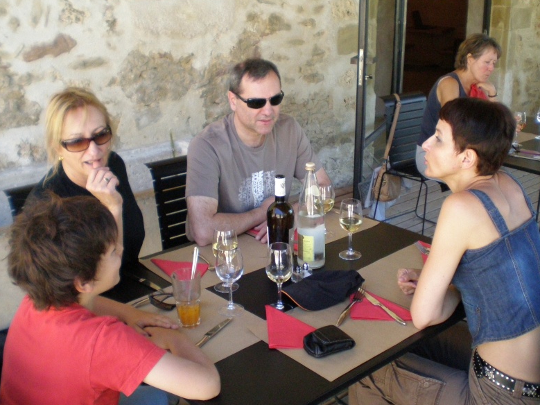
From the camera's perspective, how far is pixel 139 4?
11.8 ft

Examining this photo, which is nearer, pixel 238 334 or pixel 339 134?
pixel 238 334

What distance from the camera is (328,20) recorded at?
4.70 meters

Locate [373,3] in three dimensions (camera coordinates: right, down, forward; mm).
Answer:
(940, -1814, 5317)

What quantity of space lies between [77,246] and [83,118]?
922 millimetres

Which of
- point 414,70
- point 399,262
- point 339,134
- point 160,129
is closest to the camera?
point 399,262

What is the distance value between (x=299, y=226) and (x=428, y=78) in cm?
814

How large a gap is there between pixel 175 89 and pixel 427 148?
2385 mm

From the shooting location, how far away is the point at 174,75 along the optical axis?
3.88 meters

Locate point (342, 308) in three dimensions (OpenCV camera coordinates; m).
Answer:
(0.22, 0.32, 1.75)

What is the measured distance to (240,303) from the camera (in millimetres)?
1788

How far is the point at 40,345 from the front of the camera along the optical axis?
1.37 metres

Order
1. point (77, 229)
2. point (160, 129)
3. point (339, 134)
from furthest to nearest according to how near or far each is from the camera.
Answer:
point (339, 134) → point (160, 129) → point (77, 229)

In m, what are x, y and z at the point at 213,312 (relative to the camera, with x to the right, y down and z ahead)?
(-0.17, 0.33, 1.75)

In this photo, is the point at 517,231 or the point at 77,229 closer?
the point at 77,229

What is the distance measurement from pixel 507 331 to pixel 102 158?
154 centimetres

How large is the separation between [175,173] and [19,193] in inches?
28.6

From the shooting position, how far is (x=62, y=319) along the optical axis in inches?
53.8

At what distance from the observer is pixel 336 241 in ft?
7.40

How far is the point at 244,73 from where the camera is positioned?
257 centimetres

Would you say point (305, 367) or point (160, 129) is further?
point (160, 129)

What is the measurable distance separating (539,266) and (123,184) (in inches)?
64.5

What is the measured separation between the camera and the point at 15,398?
4.76 ft
